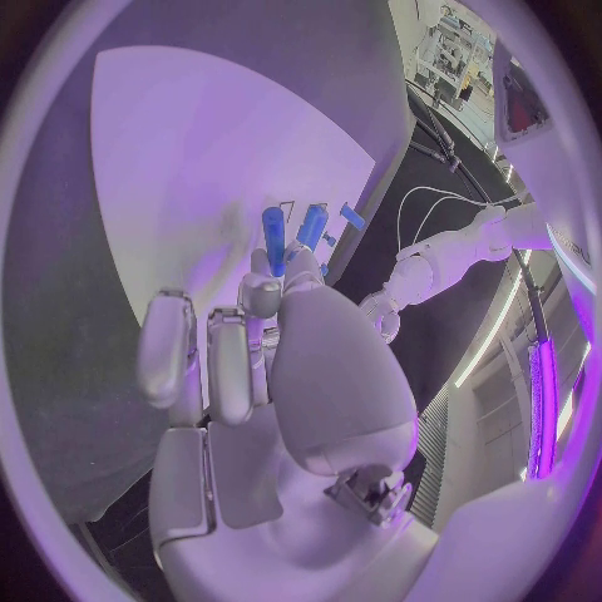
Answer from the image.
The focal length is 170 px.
[request] Say the depth of the spot at pixel x=202, y=331.
[reply] about 15.7 cm
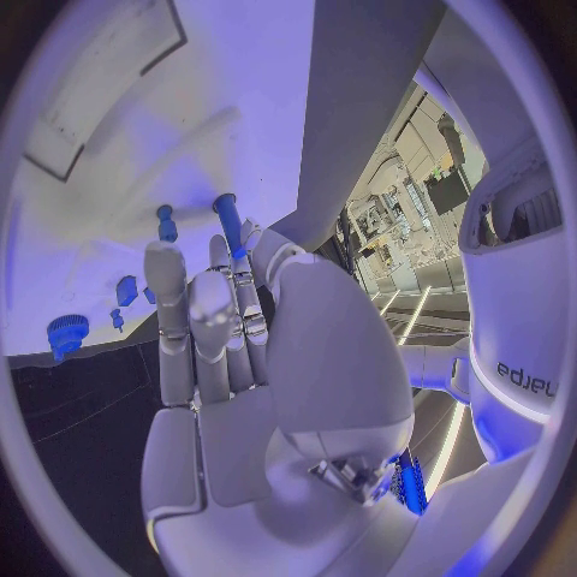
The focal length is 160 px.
[request] Say the depth of the slim blue peg @ x=230, y=227.
[reply] about 12.2 cm
